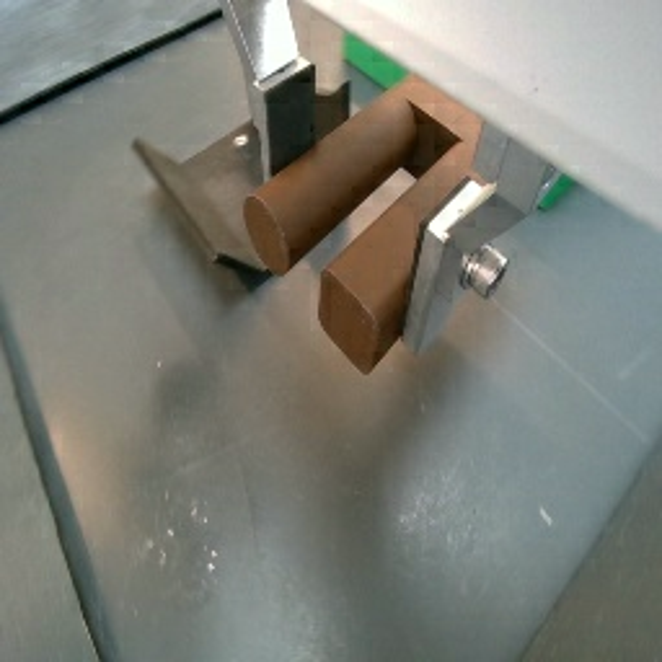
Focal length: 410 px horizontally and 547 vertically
How far does the surface at <640, 565> lie from the point of view of this shot?
(A) 83 millimetres
(B) 162 millimetres
Answer:
(B) 162 millimetres
Estimate the real-world distance between the surface at <459, 37> and the surface at <350, 378>.
(A) 26 millimetres
(B) 176 millimetres
(C) 94 millimetres
(D) 50 millimetres
Answer:
(B) 176 millimetres
The surface at <277, 63> is less than 300 millimetres from camera, true?
(A) Yes
(B) No
Answer:
(A) Yes
Pick the nearer of the surface at <347, 521> and the surface at <459, 37>.
(A) the surface at <347, 521>
(B) the surface at <459, 37>
Answer:
(B) the surface at <459, 37>
Distance between the surface at <277, 63> and the surface at <640, 565> please
(A) 43 millimetres
(B) 94 millimetres
(C) 204 millimetres
Answer:
(C) 204 millimetres
As seen in the photo, which lies farther from the camera: the surface at <332, 200> or the surface at <350, 378>?
(A) the surface at <332, 200>
(B) the surface at <350, 378>
Answer:
(B) the surface at <350, 378>
What's the z-distance of the surface at <68, 73> from the camera?
(A) 231 millimetres
(B) 395 millimetres
Answer:
(B) 395 millimetres
Determine the distance from the surface at <332, 200> to the surface at <68, 73>.
(A) 200 millimetres
(B) 382 millimetres
Answer:
(B) 382 millimetres
